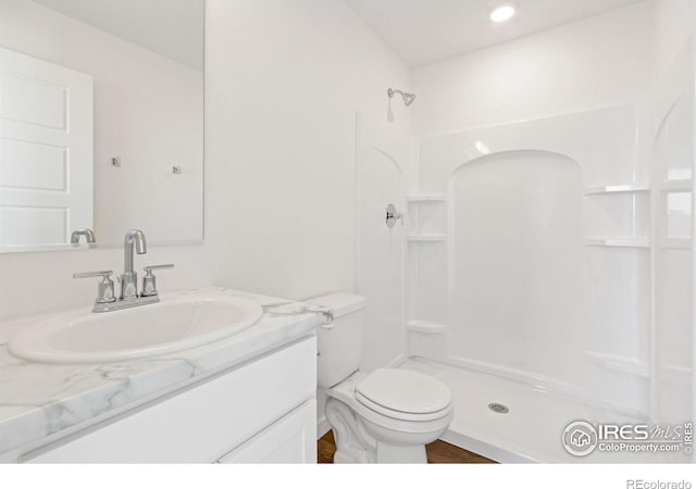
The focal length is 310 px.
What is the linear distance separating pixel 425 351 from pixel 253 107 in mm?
2092

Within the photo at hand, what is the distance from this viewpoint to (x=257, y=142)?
1.30 meters

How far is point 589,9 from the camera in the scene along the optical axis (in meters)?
1.82

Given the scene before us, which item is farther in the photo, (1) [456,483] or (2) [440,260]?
(2) [440,260]

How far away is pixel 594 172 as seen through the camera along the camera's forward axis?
1.85 meters

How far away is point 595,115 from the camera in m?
1.84

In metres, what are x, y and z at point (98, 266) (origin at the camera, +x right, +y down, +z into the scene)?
(-0.71, 0.06, 0.89)

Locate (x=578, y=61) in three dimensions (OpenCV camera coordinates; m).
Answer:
(1.41, -1.13, 1.93)

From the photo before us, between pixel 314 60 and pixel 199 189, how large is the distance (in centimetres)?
96

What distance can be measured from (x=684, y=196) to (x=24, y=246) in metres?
2.07

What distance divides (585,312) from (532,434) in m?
0.80

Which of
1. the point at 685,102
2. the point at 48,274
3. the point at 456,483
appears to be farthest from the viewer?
the point at 685,102

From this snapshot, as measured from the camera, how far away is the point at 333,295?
1.66 m

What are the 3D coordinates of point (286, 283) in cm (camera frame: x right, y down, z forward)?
(-28, 18, 145)

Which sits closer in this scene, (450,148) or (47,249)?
(47,249)

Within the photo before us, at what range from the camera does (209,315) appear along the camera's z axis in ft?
3.03

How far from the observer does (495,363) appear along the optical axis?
7.34 feet

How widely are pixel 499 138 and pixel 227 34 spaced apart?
1752 mm

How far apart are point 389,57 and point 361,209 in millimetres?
1180

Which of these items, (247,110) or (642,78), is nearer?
(247,110)

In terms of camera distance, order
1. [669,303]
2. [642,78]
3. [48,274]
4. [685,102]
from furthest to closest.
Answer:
[642,78] → [669,303] → [685,102] → [48,274]

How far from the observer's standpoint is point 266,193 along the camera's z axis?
1.35m

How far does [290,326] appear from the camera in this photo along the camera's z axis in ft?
2.43
